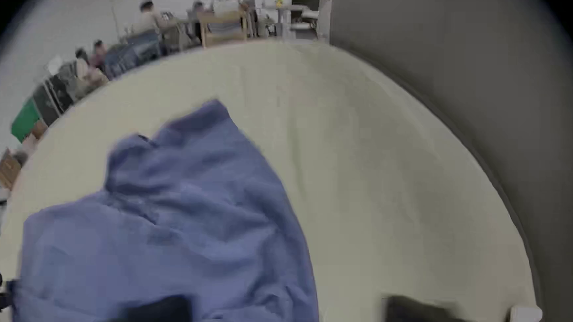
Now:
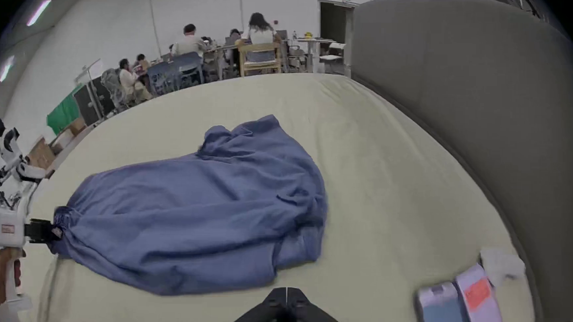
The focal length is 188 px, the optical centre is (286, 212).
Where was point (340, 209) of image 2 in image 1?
[340, 285]
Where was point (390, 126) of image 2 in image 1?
[392, 108]
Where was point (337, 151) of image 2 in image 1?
[326, 158]
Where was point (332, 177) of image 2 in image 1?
[323, 216]
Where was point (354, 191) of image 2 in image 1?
[360, 243]
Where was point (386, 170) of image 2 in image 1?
[402, 190]
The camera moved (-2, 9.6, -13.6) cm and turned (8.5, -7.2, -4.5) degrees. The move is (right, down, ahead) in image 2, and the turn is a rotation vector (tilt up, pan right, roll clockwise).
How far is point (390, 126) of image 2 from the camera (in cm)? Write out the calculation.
In image 1: (392, 108)
Lens distortion: too large to triangulate
Estimated depth: about 45.1 cm
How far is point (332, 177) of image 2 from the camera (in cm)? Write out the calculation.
In image 1: (323, 216)
Lens distortion: small
Corrected for the turn = (323, 216) rotated by (-8.5, 7.2, 4.5) degrees = (348, 249)
Shift in y = 249 - 177 = 72 px
Pixels from centre = 249 - 212 = 37 px
Depth = (focal length * move down - pixels from centre * move ahead) / shift = (188 * 9.6 - 37 * (-13.6)) / 72 = (1804.8 - (-503.2)) / 72 = 2308 / 72 = 32.1 cm
